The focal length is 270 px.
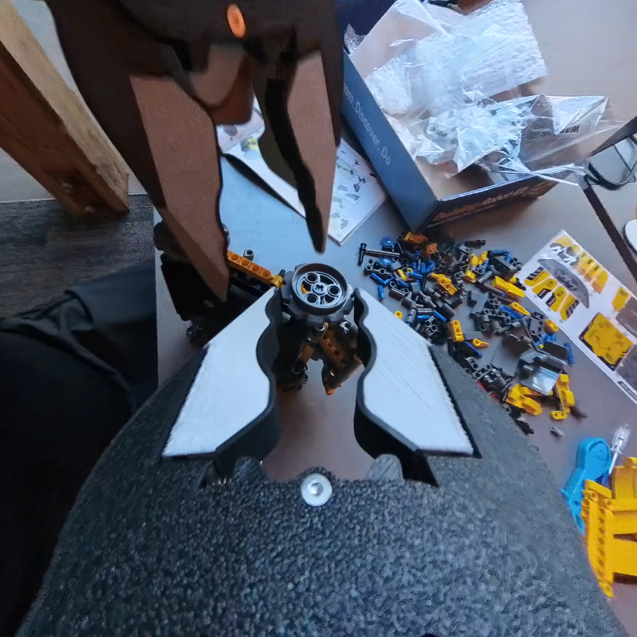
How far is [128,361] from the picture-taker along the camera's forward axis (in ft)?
1.07

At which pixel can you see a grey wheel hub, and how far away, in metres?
[318, 288], 0.138 metres

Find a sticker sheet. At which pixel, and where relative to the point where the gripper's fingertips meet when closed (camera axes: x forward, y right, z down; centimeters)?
(586, 310), offset (17.2, 32.6, 0.4)

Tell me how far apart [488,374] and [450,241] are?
158mm

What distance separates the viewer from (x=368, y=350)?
0.332 feet

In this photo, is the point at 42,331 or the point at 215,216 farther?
the point at 42,331

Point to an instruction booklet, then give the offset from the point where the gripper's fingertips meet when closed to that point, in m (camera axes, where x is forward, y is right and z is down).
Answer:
(351, 193), offset (0.178, 0.042, -0.141)

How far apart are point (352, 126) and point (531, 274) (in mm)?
295

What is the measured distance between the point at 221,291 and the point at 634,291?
503 millimetres

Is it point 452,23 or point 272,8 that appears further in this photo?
point 452,23

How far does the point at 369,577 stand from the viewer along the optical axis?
41mm

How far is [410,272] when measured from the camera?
29.9cm

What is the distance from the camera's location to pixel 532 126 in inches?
12.20

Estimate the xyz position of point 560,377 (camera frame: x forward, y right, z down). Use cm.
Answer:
(28.5, 25.8, 6.3)

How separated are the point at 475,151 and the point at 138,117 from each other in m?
0.36

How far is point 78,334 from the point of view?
1.025 ft

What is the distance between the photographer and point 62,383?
250 millimetres

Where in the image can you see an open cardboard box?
(413, 172)

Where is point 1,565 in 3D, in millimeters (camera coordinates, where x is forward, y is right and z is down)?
(163, -193, 150)

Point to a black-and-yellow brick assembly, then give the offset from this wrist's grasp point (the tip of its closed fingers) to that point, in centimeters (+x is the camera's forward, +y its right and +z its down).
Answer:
[320, 351], offset (2.2, 0.2, 3.6)

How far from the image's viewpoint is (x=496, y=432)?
67 millimetres

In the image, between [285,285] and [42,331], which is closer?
[285,285]
